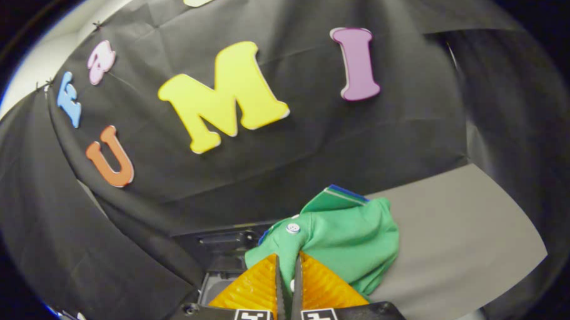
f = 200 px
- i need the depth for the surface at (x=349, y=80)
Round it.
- About 59 cm
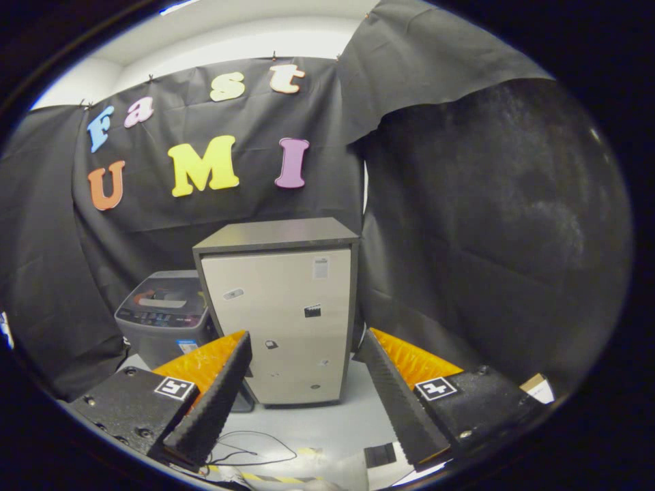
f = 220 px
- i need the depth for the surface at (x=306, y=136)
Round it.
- About 87 cm
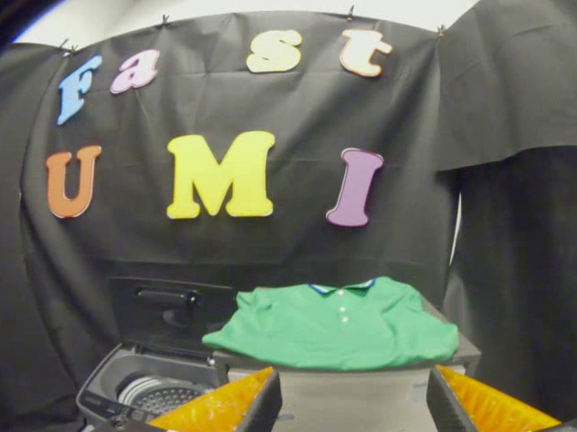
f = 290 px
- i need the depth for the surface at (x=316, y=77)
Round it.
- About 97 cm
